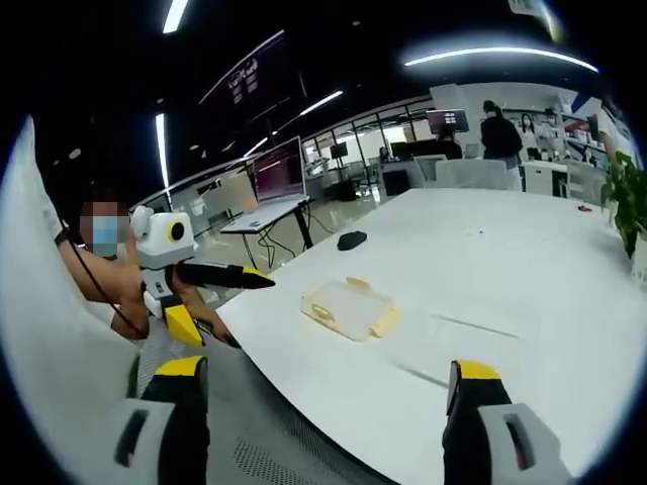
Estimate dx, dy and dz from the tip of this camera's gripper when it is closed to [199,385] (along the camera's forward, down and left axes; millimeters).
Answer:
(-56, 3, 68)

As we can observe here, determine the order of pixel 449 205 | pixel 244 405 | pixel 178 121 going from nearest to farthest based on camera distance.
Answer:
pixel 244 405, pixel 449 205, pixel 178 121

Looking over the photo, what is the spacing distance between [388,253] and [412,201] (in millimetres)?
514

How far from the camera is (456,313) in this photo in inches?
11.37

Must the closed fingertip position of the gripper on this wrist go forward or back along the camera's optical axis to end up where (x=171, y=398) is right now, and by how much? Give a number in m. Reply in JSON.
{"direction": "back", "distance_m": 0.074}

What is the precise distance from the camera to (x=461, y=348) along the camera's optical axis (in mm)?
230

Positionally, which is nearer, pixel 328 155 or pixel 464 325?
pixel 464 325

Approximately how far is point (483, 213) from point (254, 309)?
78.8cm

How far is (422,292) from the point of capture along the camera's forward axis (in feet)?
1.200

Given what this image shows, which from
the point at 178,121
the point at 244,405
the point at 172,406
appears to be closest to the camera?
the point at 172,406

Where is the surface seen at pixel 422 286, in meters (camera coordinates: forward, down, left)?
(0.380, 0.056, -0.188)

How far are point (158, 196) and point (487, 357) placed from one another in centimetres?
630.3

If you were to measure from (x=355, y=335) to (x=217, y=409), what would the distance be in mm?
231

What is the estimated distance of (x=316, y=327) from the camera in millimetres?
367

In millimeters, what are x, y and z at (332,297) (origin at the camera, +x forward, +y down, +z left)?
(437, 83, -15)

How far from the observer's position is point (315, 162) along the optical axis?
17.753 ft

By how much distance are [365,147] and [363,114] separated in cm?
91.6

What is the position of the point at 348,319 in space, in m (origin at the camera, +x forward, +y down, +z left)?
(0.361, 0.109, -0.041)

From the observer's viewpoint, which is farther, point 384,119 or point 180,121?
point 384,119

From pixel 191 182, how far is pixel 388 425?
5.969 metres

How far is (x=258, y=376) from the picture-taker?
0.304m

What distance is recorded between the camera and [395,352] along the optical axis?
26.9 centimetres

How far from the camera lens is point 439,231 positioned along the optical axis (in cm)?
56.2

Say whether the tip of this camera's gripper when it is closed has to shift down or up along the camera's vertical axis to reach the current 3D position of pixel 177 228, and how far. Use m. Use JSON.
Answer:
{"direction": "up", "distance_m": 0.091}

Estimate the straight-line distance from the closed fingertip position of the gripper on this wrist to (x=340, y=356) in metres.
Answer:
0.191

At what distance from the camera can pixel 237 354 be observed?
1.099ft
